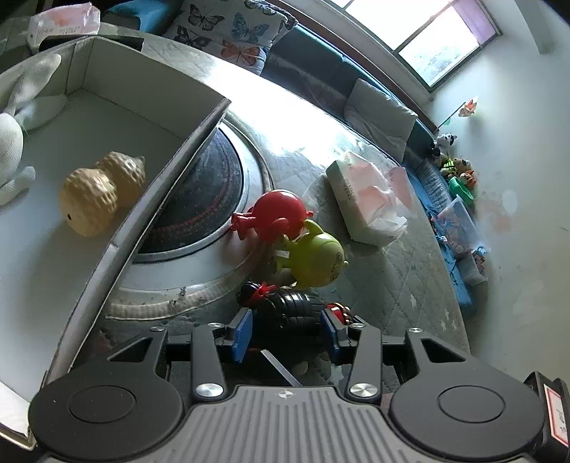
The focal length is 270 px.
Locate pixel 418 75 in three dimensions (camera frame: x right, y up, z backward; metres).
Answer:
(1.437, 1.911, -2.176)

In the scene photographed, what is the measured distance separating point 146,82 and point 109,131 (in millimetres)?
60

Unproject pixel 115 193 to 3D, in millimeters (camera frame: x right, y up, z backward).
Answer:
(-111, 36, -142)

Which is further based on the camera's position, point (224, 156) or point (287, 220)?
point (224, 156)

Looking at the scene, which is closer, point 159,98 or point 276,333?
point 276,333

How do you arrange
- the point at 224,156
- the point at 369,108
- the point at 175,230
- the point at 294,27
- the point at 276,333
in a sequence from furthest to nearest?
the point at 369,108 > the point at 294,27 > the point at 224,156 > the point at 175,230 > the point at 276,333

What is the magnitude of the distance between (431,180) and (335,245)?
7.189 ft

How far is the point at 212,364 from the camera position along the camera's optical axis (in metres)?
0.074

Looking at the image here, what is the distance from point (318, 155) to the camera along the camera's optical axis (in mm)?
403

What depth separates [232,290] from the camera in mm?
202

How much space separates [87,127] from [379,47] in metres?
2.706

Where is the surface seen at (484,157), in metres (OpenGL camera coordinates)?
(1.709, 0.795, -1.713)

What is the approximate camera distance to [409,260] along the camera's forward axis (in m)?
0.410

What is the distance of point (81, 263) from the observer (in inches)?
5.31

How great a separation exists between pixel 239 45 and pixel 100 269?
1513mm

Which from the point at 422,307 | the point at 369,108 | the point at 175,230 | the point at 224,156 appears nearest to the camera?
the point at 175,230

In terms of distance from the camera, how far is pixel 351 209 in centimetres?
32.2

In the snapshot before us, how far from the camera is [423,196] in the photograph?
5.962 feet

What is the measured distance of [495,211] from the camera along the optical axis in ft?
5.195

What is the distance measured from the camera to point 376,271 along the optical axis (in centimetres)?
33.0

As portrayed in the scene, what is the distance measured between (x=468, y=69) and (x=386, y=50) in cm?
104.0

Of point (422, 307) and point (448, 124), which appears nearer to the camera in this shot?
point (422, 307)

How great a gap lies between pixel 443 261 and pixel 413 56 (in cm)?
276.6
